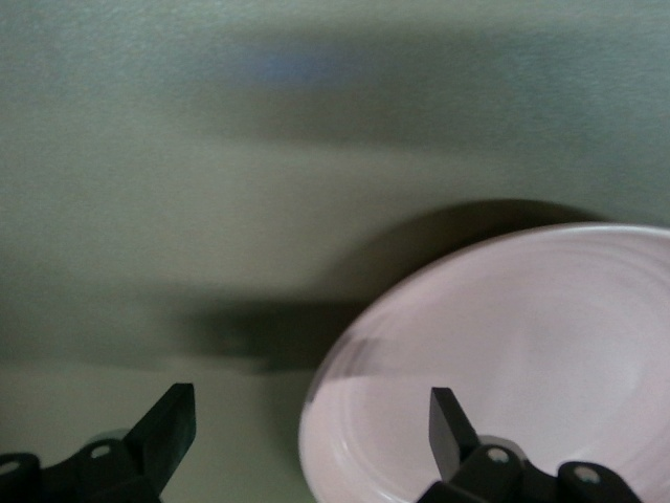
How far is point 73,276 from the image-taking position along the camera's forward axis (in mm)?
156

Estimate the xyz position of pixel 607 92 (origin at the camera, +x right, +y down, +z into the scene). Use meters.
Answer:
(0.088, -0.053, 0.131)

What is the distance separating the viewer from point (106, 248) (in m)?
0.152

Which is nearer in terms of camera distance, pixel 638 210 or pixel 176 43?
pixel 176 43

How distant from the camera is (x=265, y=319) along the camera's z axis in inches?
6.59

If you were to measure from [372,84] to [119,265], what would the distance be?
11.4cm

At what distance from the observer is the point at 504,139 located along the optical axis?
0.450 ft

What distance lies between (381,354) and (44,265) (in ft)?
0.451

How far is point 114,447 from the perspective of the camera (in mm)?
107

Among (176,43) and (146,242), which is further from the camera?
(146,242)

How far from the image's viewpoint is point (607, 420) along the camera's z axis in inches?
7.61

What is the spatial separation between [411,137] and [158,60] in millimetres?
84

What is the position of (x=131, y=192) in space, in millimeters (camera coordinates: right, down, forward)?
(-73, -22, 142)

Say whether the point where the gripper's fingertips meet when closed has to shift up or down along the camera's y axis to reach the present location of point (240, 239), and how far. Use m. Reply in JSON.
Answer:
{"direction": "up", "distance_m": 0.068}

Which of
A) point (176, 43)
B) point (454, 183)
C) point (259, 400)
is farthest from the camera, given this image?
point (259, 400)

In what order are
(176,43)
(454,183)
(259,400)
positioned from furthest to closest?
(259,400)
(454,183)
(176,43)

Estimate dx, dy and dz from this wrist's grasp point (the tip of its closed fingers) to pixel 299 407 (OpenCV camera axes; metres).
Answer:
(-0.008, 0.009, 0.027)

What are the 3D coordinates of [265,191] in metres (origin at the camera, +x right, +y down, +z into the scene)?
(-0.026, -0.023, 0.143)

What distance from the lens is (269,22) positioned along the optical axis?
0.120 metres

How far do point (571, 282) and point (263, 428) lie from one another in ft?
0.497

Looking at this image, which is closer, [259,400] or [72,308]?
[72,308]

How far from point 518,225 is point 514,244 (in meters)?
0.013

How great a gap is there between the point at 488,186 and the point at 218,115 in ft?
0.314

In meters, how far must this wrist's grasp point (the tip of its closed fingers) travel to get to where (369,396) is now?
0.029

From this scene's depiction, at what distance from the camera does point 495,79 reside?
0.421 feet

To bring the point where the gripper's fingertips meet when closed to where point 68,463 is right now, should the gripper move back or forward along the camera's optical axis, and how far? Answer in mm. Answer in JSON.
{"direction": "back", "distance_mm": 60}

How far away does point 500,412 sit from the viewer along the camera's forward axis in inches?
7.47
